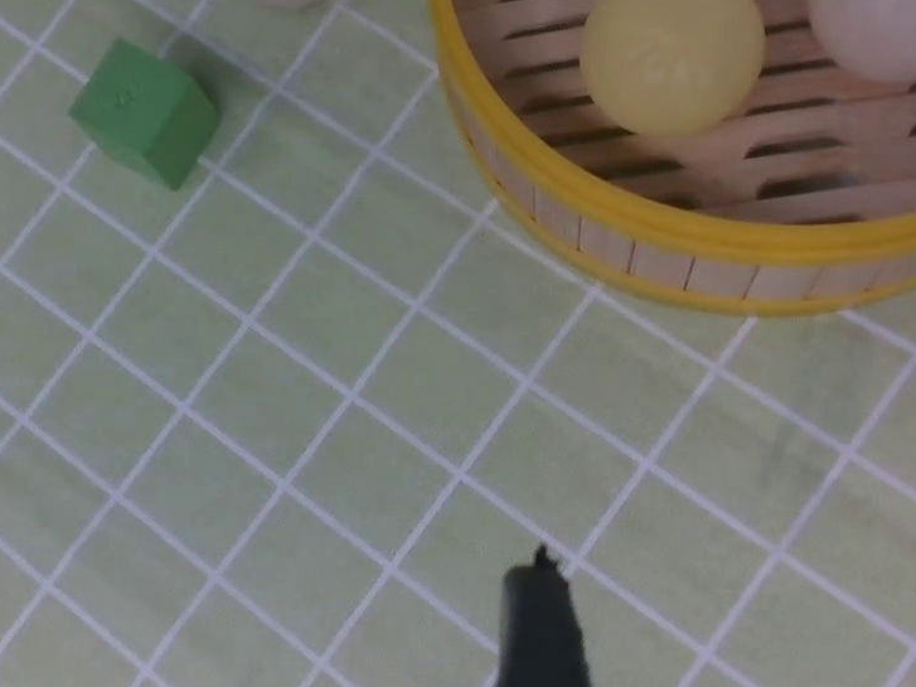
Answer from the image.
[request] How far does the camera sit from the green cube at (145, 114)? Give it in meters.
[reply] 0.405 meters
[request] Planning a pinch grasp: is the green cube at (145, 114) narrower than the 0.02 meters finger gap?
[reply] Nope
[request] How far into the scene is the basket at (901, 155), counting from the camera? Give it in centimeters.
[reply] 35.6 centimeters
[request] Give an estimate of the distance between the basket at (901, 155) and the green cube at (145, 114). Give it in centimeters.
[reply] 24.9 centimeters
